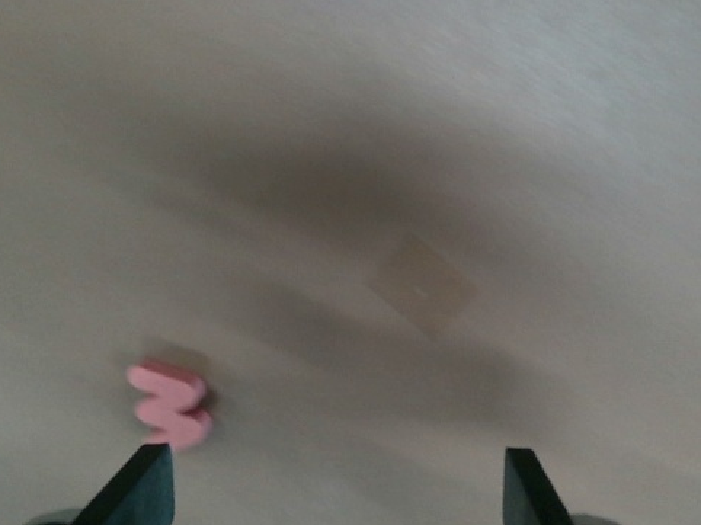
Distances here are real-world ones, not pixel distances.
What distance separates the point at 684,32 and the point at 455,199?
0.08m

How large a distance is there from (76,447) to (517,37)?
0.22 m

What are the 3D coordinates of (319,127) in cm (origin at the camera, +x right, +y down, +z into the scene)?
(-1.0, -4.2, 17.6)

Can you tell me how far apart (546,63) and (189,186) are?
11.8cm

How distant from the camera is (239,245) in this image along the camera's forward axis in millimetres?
191

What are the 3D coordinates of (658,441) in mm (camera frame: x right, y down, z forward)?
(105, 61, 185)

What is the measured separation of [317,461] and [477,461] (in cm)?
5.8

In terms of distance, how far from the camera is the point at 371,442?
20.3 cm

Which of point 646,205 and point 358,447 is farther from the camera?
point 358,447

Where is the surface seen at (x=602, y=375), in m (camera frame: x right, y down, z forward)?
(0.084, 0.038, 0.182)

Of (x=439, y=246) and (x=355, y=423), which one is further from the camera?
(x=355, y=423)

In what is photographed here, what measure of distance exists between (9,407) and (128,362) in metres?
0.06

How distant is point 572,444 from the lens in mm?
191

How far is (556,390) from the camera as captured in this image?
186 millimetres

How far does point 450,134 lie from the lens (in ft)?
0.56

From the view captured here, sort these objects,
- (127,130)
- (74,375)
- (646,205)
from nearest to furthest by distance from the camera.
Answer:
(646,205) < (127,130) < (74,375)

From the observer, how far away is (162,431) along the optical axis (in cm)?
21.1

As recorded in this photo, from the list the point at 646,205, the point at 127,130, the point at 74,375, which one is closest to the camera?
the point at 646,205

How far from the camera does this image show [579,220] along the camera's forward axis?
17.1 centimetres

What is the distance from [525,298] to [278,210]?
0.280 feet

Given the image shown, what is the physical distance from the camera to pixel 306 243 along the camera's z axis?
0.19m

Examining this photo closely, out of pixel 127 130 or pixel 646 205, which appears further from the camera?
pixel 127 130

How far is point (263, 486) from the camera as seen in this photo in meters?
0.21
